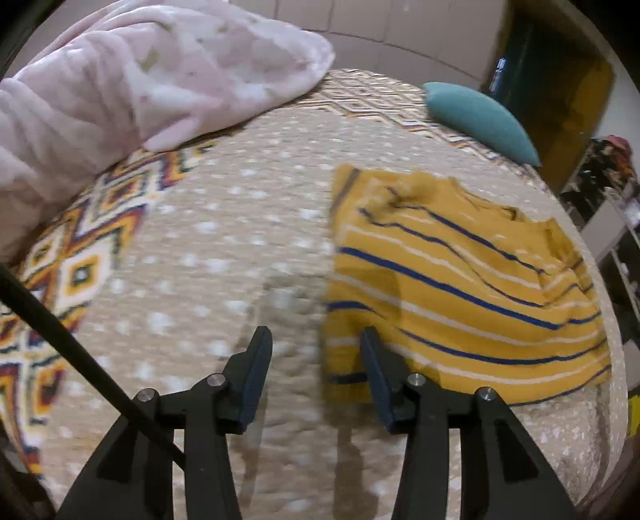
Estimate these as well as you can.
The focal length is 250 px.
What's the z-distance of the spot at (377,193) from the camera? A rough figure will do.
approx. 0.20 m

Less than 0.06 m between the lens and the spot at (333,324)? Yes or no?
no

